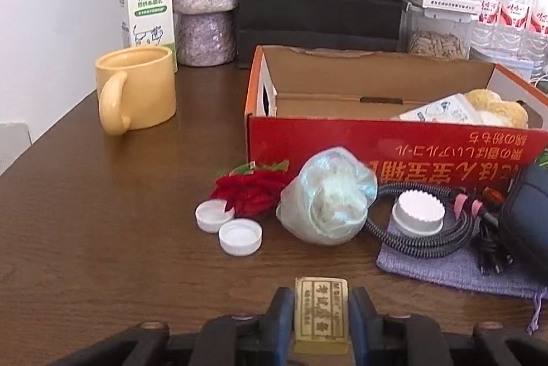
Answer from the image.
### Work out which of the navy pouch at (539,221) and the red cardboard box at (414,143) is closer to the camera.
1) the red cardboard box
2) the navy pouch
2

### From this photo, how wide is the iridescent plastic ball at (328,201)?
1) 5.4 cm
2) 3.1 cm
1

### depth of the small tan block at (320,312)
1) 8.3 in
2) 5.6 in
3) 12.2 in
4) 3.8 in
2

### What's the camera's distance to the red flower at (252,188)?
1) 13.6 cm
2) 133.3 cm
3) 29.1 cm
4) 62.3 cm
3

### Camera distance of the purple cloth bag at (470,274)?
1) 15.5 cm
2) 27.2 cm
2

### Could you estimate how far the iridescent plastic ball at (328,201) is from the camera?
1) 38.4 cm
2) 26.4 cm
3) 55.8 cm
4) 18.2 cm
2

